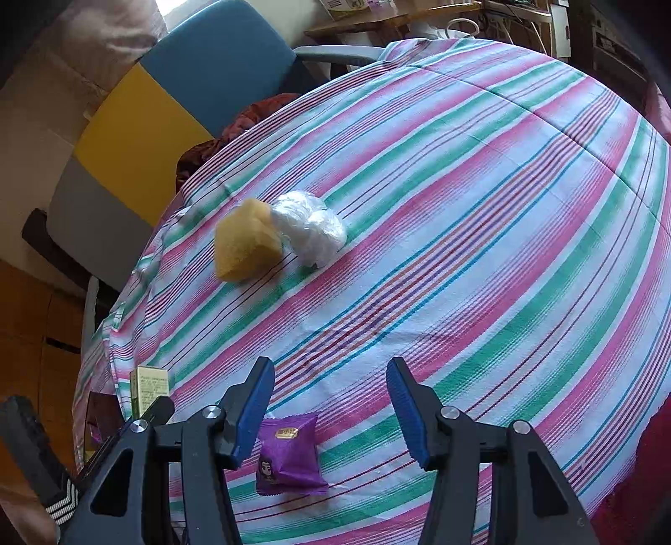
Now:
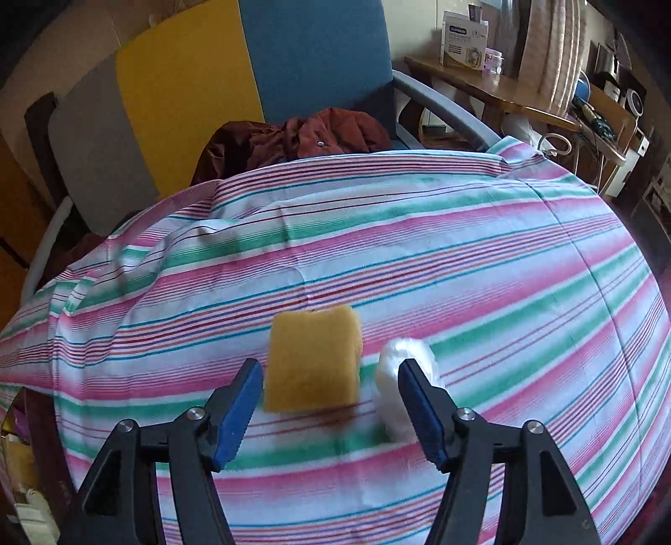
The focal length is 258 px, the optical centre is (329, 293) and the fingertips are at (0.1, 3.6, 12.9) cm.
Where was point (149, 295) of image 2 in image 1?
[160, 272]
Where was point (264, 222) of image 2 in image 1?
[212, 191]
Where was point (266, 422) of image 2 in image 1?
[234, 300]
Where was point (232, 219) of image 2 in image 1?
[194, 202]
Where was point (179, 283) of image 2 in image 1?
[175, 255]
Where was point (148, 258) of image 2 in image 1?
[154, 254]
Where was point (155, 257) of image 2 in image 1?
[158, 251]
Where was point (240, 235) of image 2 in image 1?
[201, 207]
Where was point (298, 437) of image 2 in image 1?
[253, 299]
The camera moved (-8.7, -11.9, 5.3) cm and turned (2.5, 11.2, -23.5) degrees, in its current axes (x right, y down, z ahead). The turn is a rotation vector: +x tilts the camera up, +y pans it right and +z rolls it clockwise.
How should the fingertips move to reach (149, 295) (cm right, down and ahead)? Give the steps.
Same point in image 1: (160, 272)
Lens distortion: too large to triangulate
Estimated depth ≈ 19.8 cm
Right of the camera ≈ -16.8 cm
Down from the camera ≈ 0.2 cm
From the fingertips = (right, down, depth) − fingertips = (-16.8, 0.2, 19.8) − (0.1, 3.6, 12.9) = (-16.9, -3.4, 6.9) cm
Would the fingertips close on that exact spot? no
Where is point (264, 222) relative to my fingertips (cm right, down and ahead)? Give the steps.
Same point in image 1: (212, 191)
Lens distortion: too large to triangulate
Estimated depth ≈ 22.2 cm
Right of the camera ≈ -5.9 cm
Down from the camera ≈ -6.4 cm
From the fingertips = (right, down, depth) − fingertips = (-5.9, -6.4, 22.2) − (0.1, 3.6, 12.9) = (-6.0, -10.0, 9.3) cm
Would the fingertips close on that exact spot? no
